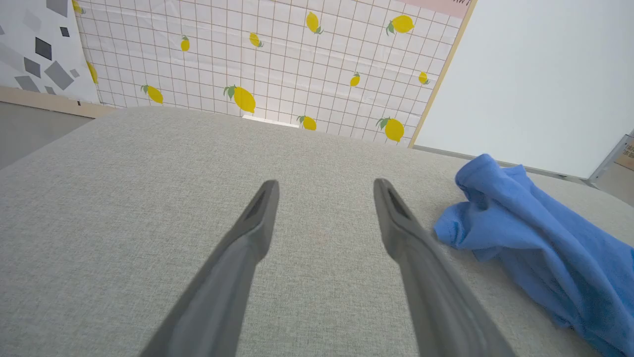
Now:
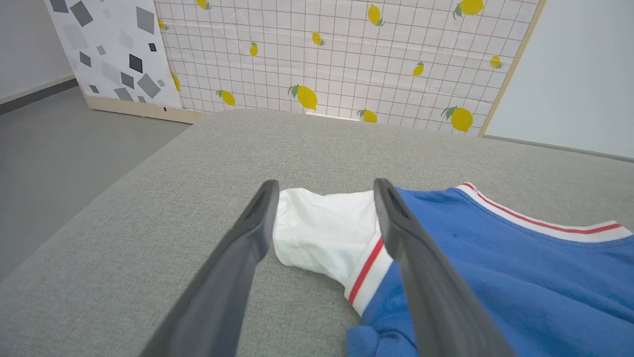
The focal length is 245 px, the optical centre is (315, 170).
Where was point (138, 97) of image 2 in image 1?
[46, 88]
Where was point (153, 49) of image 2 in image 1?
[66, 34]
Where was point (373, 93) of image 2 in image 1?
[312, 100]
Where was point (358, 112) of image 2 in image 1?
[298, 118]
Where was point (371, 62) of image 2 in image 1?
[310, 69]
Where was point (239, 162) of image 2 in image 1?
[133, 166]
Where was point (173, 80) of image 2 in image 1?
[89, 71]
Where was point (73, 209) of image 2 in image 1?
out of view
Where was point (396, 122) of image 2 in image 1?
[335, 130]
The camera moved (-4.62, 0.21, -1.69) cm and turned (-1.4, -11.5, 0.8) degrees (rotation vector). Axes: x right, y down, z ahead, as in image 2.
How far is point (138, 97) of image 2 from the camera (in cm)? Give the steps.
In image 1: (46, 88)
Lens distortion: too large to triangulate
Estimated depth ≈ 103.4 cm
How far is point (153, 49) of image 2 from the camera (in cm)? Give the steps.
In image 1: (66, 34)
Lens distortion: too large to triangulate
Estimated depth ≈ 89.2 cm
